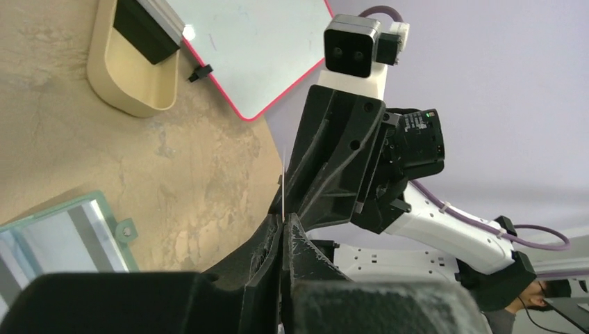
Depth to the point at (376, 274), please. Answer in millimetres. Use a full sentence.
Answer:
The distance from the camera to the point at (376, 274) is 467 mm.
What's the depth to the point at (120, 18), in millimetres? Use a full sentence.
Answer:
In this image, the depth of the point at (120, 18) is roughly 387 mm.
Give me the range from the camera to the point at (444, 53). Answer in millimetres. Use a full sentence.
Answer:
The camera is separated from the point at (444, 53) by 612 mm.
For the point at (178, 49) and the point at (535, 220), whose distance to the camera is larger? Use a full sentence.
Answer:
Of the point at (178, 49) and the point at (535, 220), the more remote from the camera is the point at (535, 220).
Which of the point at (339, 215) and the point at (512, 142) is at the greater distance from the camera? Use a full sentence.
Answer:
Of the point at (339, 215) and the point at (512, 142), the more distant from the viewpoint is the point at (512, 142).
